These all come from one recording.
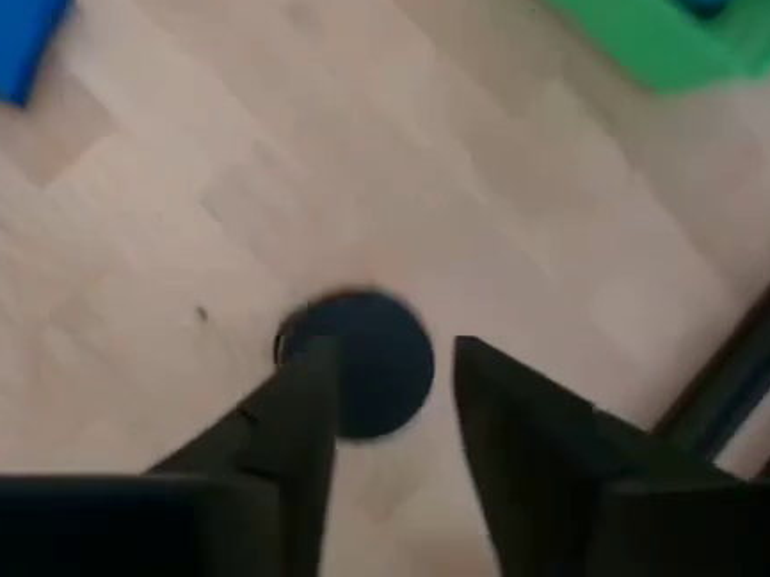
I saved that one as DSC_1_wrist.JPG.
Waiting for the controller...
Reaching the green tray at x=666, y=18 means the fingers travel 13.1 centimetres right, 6.7 centimetres up and 17.3 centimetres forward.
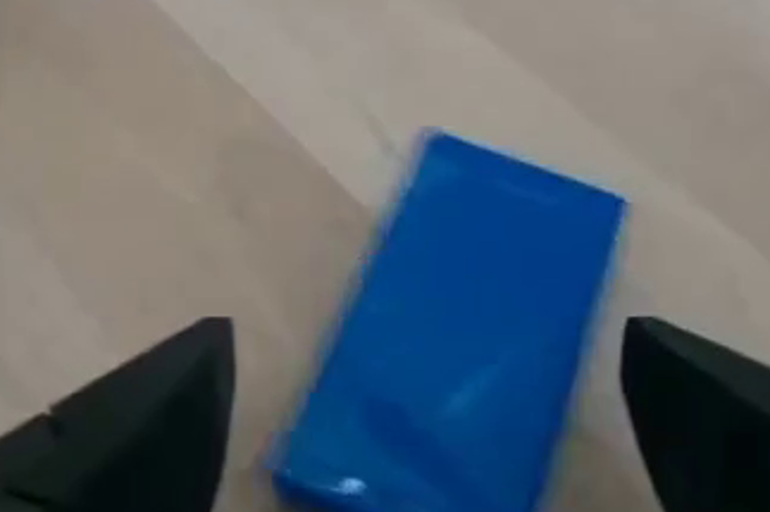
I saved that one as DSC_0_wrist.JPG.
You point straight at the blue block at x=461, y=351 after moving 0.5 centimetres right and 0.1 centimetres down.
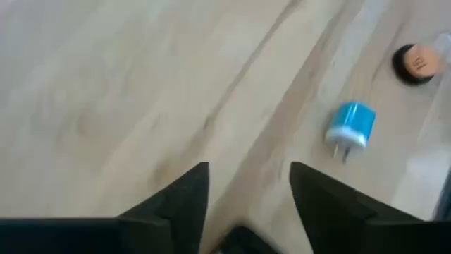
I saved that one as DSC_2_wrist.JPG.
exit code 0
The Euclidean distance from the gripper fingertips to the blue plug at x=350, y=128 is 12.2 centimetres.
